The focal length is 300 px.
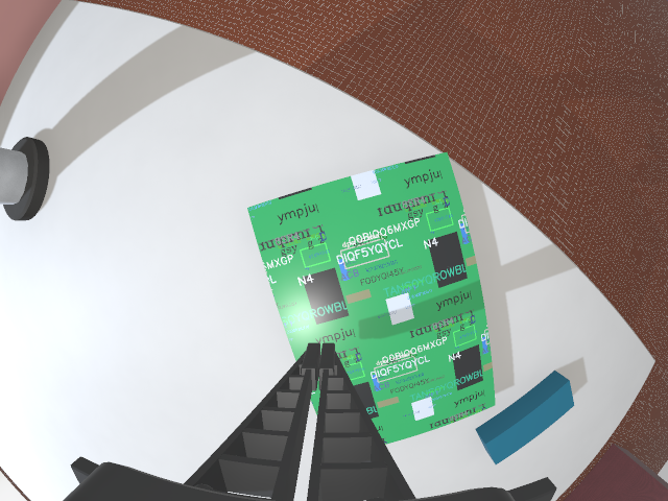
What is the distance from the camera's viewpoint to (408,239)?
0.182 meters

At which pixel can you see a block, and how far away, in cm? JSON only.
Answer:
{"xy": [526, 418], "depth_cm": 18.7}

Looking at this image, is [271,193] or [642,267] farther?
[642,267]

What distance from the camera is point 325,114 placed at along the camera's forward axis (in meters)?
0.194

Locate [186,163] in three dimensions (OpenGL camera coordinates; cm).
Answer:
(-11.0, 6.5, -19.7)

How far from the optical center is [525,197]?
983 mm

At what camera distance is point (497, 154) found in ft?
3.191

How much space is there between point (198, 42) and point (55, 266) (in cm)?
25.0

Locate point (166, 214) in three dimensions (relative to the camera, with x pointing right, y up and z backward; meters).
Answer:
(-0.126, 0.027, -0.200)

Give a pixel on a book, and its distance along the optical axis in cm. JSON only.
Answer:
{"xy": [385, 290], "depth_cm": 18.5}

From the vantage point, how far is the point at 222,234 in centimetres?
20.1

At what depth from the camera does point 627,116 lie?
941 millimetres

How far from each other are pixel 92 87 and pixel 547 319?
471 millimetres

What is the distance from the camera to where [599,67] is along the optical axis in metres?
0.924

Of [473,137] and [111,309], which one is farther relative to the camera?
[473,137]

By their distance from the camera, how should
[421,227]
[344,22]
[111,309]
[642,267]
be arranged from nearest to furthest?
[421,227]
[111,309]
[344,22]
[642,267]

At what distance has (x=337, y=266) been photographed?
18.4 centimetres

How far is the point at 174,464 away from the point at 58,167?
0.320 meters

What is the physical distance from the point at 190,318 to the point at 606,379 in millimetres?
423
